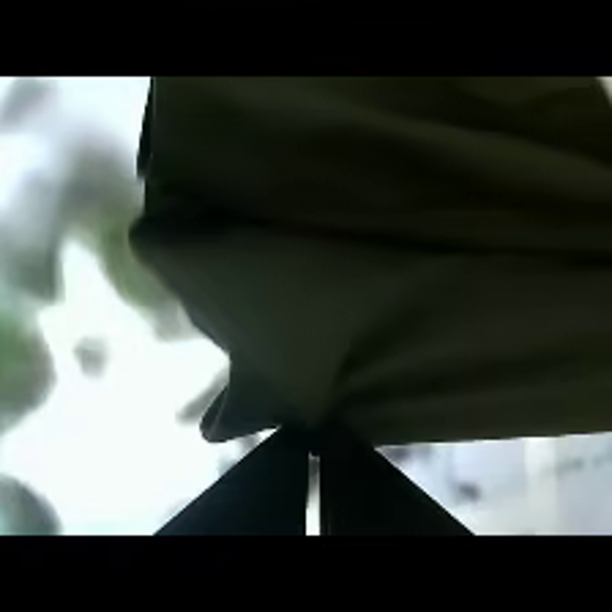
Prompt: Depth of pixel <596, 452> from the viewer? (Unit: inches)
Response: 16.1 inches

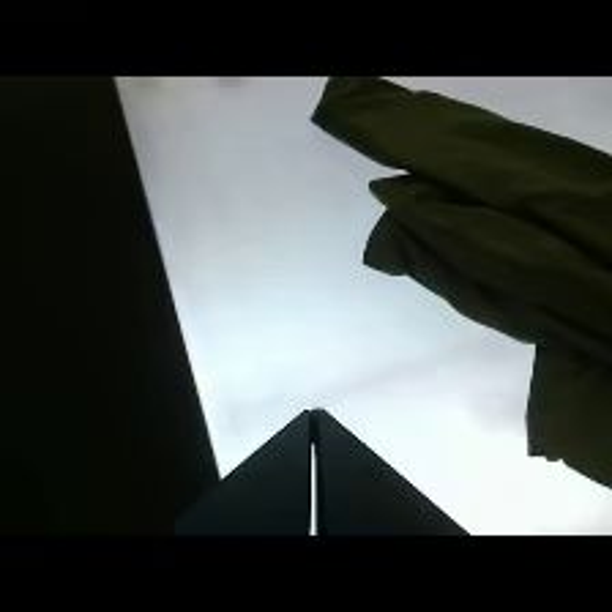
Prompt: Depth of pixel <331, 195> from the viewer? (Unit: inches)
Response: 21.5 inches

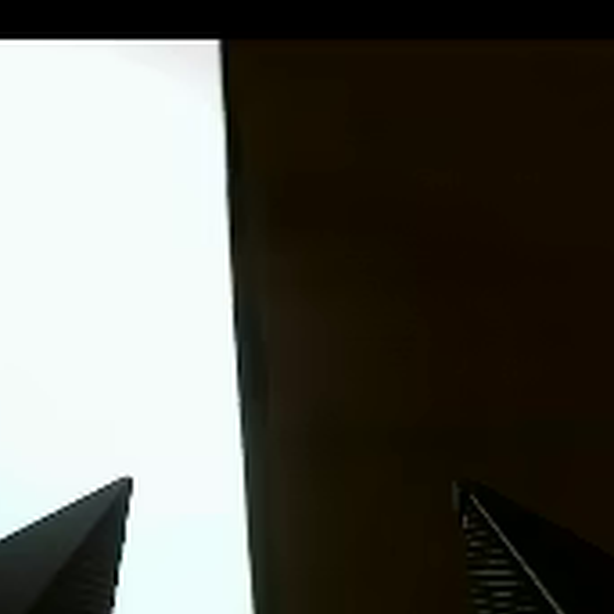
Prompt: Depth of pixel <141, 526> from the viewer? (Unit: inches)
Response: 10.6 inches

